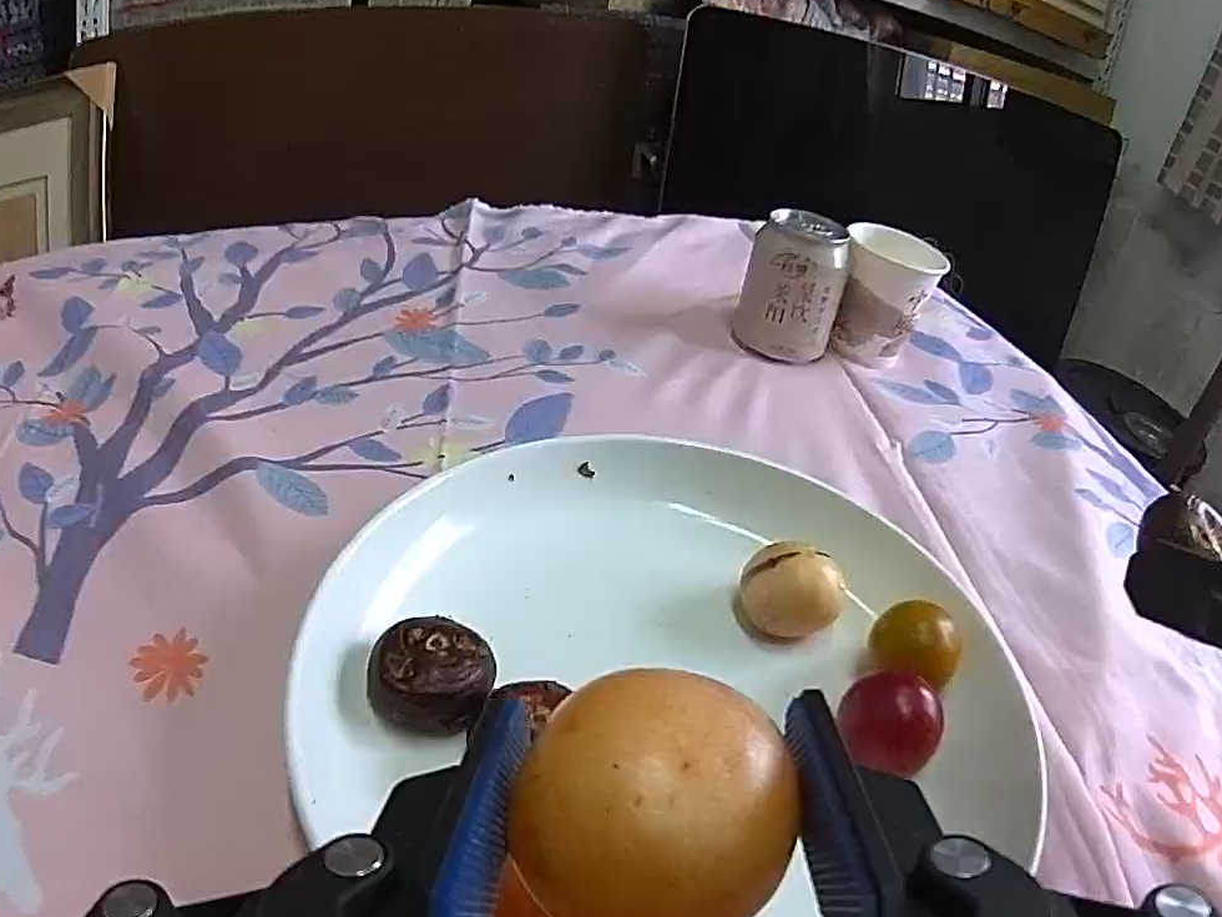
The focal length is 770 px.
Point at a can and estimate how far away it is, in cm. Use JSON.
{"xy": [799, 262], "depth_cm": 45.2}
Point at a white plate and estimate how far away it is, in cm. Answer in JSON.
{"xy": [585, 554], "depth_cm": 31.3}
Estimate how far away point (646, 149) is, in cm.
113.5
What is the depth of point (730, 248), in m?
0.625
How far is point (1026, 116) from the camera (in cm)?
117.4
